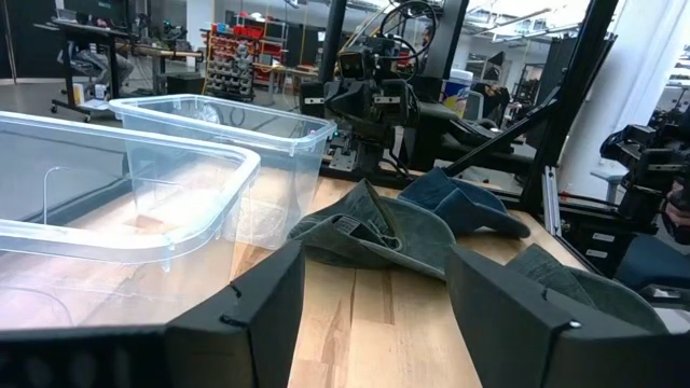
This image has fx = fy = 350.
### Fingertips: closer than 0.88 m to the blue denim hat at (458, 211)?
Yes

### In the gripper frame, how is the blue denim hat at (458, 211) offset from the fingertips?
0.142 m right; 0.129 m down; 0.353 m forward

